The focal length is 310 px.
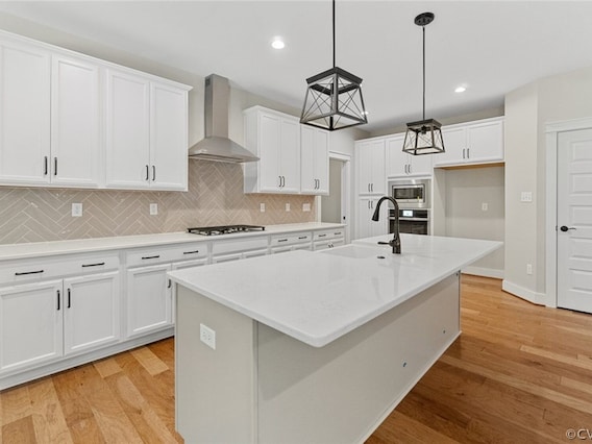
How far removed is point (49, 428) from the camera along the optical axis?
1807mm

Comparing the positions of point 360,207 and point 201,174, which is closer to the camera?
point 201,174

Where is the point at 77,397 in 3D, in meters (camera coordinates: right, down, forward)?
(-1.44, 1.16, 2.09)

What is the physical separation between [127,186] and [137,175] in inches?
5.3

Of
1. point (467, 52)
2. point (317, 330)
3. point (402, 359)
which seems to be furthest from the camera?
point (467, 52)

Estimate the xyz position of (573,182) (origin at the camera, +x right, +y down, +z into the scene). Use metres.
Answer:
(3.24, -0.45, 3.62)

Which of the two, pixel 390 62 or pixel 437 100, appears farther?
pixel 437 100

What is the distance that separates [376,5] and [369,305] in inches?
94.4

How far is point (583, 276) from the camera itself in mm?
3605

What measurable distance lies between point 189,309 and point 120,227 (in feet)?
6.79

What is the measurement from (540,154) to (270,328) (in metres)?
4.27

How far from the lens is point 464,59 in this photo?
3.31 meters

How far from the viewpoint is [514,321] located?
11.0ft

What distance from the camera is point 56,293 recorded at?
2.32 meters

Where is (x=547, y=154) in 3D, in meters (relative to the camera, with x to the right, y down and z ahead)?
(3.05, -0.81, 3.77)

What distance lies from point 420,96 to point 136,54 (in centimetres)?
359

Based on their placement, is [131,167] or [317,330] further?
[131,167]

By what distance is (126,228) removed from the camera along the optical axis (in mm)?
3225

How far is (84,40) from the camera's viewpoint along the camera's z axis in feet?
9.64

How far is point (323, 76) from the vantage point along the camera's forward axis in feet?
5.10

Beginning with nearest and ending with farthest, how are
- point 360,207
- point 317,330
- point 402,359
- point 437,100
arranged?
point 317,330
point 402,359
point 437,100
point 360,207

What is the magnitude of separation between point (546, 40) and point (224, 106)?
11.0 feet

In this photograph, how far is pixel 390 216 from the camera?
5.70m
